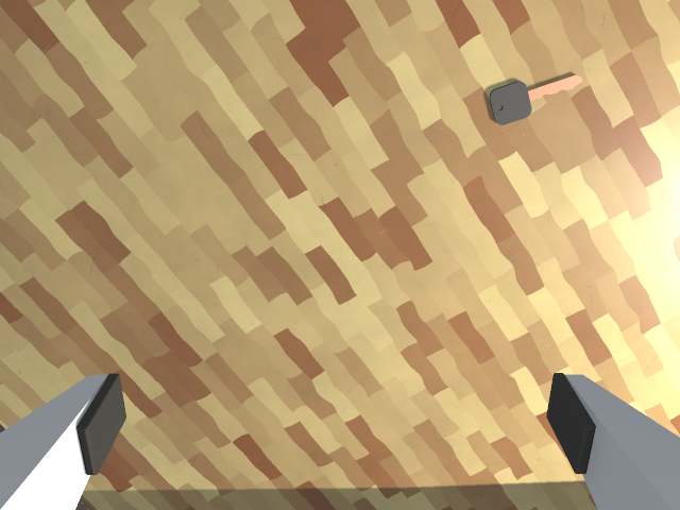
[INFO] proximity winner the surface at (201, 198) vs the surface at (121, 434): the surface at (201, 198)
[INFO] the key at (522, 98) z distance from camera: 372 mm
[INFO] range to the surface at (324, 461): 491 mm
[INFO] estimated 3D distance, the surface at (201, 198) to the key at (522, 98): 219 mm
